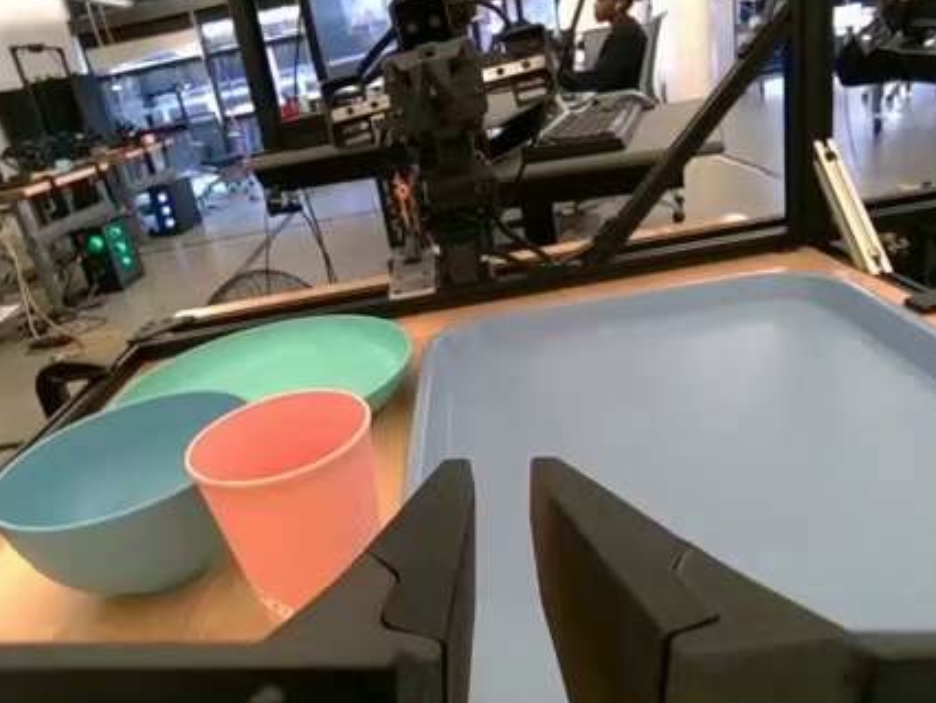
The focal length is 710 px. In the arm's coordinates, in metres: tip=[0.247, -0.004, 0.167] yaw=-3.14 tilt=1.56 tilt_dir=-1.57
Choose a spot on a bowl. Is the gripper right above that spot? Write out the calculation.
Bowl: pixel (106, 477)
Going straight down, the gripper lands: below the picture
Error right in the picture ~ -0.242 m
Error up in the picture ~ 0.297 m
Picture right, in the arm's axes = (cos(yaw), sin(yaw)) = (cos(-3.14), sin(-3.14)) = (-1.000, -0.002)
Picture up, in the arm's axes = (-sin(yaw), cos(yaw)) = (0.002, -1.000)
Move = error right * picture right + error up * picture up = -0.242 * (-1.000, -0.002) + 0.297 * (0.002, -1.000) = (0.243, -0.297) m
Target = tip + move = (0.247, -0.004) + (0.243, -0.297) = (0.490, -0.301) m
Length of the move = sqrt(0.243**2 + (-0.297)**2) = 0.384 m
Lined up (within 0.02 m)? 0.384 >= 0.02, so no
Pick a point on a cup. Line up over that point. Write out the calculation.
Cup: pixel (282, 523)
Going straight down, the gripper lands: below the picture
Error right in the picture ~ -0.087 m
Error up in the picture ~ 0.151 m
Picture right, in the arm's axes = (cos(yaw), sin(yaw)) = (cos(-3.14), sin(-3.14)) = (-1.000, -0.002)
Picture up, in the arm's axes = (-sin(yaw), cos(yaw)) = (0.002, -1.000)
Move = error right * picture right + error up * picture up = -0.087 * (-1.000, -0.002) + 0.151 * (0.002, -1.000) = (0.087, -0.151) m
Target = tip + move = (0.247, -0.004) + (0.087, -0.151) = (0.334, -0.155) m
Length of the move = sqrt(0.087**2 + (-0.151)**2) = 0.174 m
Lined up before moving (within 0.02 m)? 0.174 >= 0.02, so no
